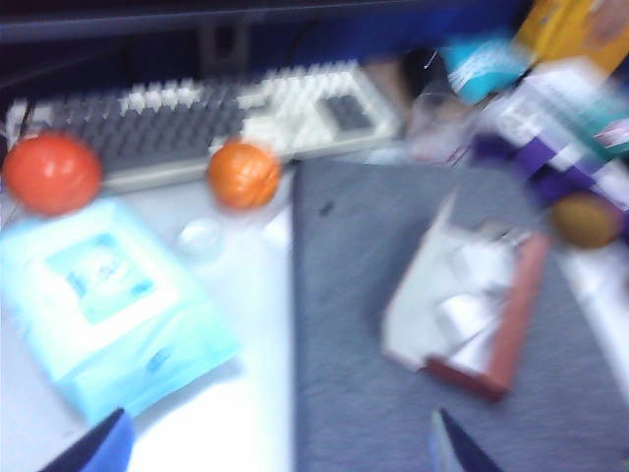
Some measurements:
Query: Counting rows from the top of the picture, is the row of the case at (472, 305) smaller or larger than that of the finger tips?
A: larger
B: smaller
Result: B
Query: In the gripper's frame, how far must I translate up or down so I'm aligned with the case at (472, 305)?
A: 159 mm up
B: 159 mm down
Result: B
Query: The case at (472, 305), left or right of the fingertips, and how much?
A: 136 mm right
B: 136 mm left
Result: A
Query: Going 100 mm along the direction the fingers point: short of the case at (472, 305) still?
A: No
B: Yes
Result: B
